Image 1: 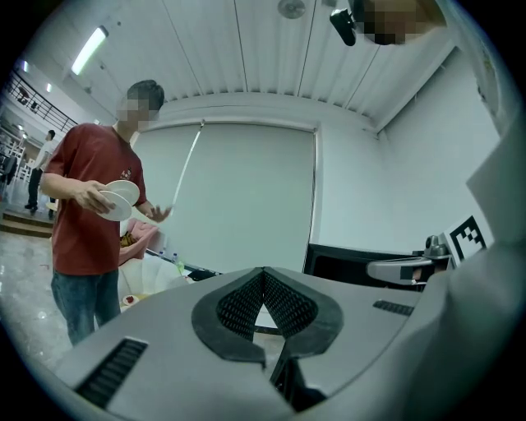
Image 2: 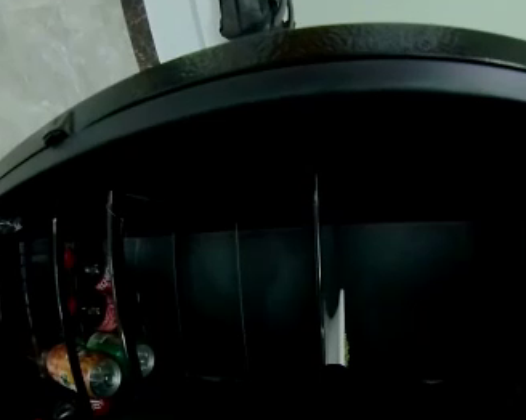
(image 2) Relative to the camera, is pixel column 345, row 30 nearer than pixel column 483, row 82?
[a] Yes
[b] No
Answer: b
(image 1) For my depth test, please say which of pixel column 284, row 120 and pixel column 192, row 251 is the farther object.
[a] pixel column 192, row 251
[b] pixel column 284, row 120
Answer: b
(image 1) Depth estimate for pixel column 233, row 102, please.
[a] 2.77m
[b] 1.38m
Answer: b
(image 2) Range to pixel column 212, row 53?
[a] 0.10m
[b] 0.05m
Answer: a
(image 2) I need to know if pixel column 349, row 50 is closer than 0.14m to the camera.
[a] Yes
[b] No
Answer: a
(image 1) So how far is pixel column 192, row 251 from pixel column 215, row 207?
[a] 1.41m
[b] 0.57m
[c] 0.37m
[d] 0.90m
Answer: b
